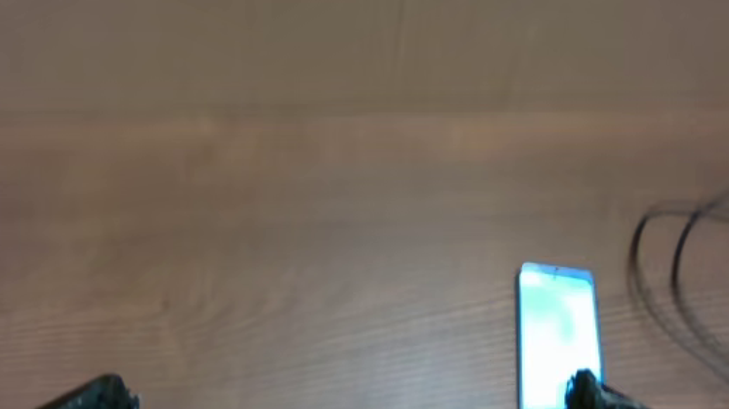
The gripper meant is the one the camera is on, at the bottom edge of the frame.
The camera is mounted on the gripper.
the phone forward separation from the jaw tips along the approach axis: 27.9 cm
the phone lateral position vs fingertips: 19.4 cm right
